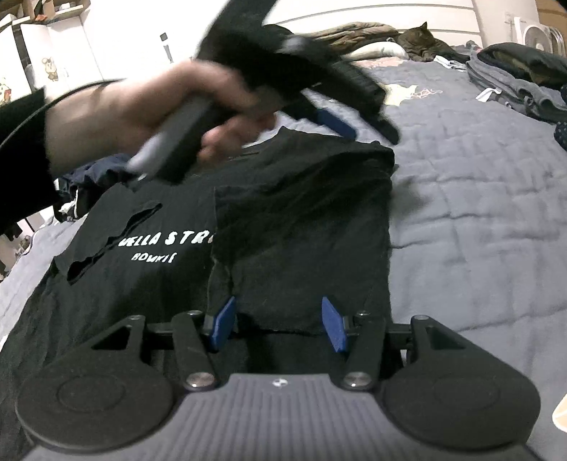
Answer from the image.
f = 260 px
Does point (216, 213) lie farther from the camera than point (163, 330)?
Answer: Yes
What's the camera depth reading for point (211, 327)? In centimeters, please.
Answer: 9.3 centimeters
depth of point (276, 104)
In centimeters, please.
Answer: 17.4 centimeters
